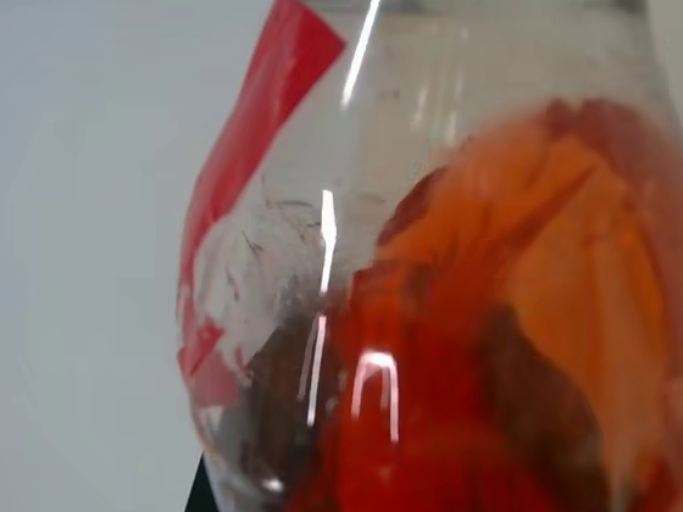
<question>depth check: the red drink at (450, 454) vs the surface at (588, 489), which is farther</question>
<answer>surface at (588, 489)</answer>
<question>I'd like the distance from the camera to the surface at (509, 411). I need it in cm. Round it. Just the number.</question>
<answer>10</answer>
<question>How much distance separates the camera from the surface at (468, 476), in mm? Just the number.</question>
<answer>65</answer>
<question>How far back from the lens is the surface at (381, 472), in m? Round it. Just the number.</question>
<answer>0.06</answer>
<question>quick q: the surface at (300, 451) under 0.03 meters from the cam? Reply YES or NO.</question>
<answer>NO.</answer>
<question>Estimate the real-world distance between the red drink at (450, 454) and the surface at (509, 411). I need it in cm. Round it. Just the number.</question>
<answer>4</answer>
